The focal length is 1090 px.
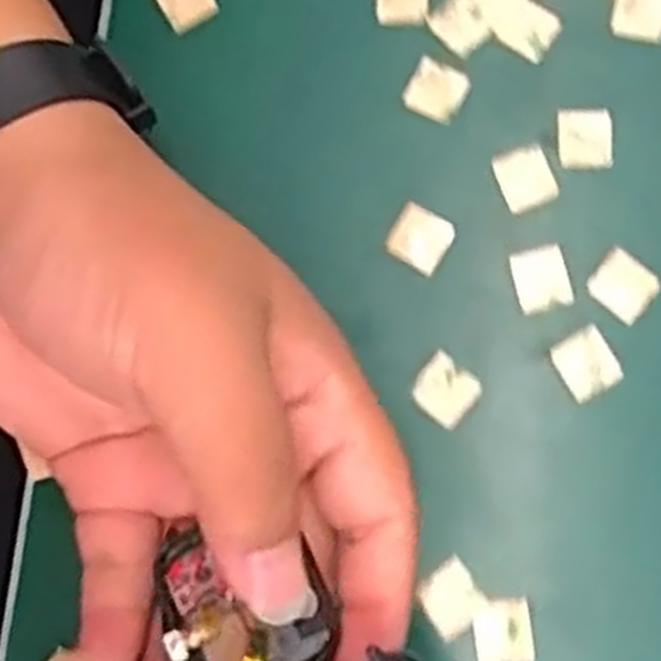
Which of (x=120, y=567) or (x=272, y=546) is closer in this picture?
(x=272, y=546)

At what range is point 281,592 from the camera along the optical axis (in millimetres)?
239

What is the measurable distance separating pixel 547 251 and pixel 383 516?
9.9 cm

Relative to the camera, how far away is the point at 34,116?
25.5 cm

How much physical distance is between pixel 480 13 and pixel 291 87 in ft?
0.20

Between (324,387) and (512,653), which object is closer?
(324,387)

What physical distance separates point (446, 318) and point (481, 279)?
1.6 centimetres

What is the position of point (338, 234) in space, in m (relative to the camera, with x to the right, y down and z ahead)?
(0.002, -0.029, 0.324)

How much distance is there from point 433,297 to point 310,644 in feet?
0.34

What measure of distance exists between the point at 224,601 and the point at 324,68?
0.16 m

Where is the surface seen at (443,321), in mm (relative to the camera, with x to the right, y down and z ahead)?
(33, -3, 317)

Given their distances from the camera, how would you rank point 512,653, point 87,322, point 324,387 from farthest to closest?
point 512,653, point 324,387, point 87,322

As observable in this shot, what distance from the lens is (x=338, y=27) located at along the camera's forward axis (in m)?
0.33

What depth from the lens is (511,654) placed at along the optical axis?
30.1 centimetres

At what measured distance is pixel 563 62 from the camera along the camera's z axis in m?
0.33

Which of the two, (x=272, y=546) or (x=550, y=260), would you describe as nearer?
(x=272, y=546)

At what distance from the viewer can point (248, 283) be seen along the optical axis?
0.25 metres

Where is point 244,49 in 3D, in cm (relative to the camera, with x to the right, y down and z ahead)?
(-2.7, -8.7, 33.8)

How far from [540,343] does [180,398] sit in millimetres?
124

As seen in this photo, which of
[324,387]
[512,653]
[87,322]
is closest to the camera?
[87,322]

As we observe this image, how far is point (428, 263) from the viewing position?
320mm

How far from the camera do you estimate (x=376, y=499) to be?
263 millimetres

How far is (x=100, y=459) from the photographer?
0.935 feet
